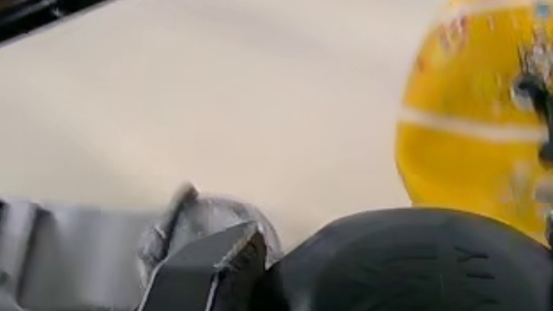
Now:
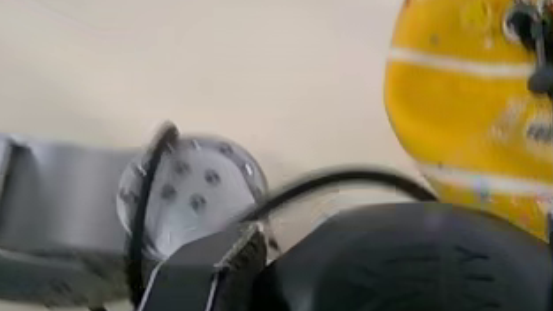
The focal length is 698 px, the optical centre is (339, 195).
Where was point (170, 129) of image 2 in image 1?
[189, 191]
